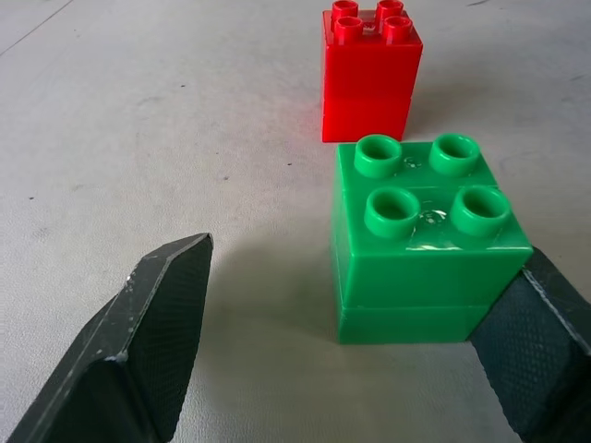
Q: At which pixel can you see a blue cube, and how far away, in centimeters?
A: No blue cube visible
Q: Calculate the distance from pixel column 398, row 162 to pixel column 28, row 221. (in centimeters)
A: 11.9 centimetres
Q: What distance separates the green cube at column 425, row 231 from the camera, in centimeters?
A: 7.0 centimetres
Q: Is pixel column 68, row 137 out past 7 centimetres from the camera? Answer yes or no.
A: Yes
